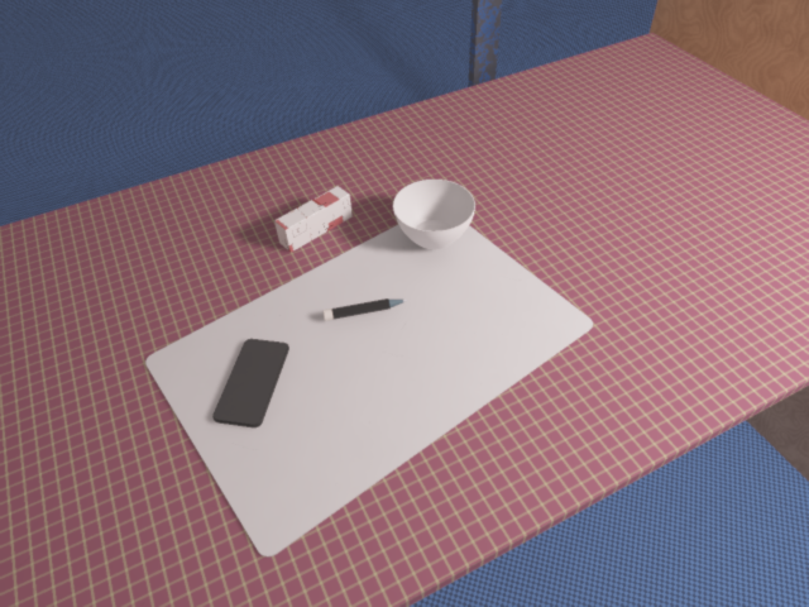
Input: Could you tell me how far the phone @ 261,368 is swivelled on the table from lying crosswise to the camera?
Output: about 80 deg
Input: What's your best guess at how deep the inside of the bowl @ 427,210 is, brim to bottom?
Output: about 0.070 m
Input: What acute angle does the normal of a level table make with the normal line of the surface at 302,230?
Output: about 90 deg
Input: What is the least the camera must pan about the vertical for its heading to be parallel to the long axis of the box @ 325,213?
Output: about 50 deg
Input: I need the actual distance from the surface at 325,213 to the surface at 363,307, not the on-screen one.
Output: about 0.227 m
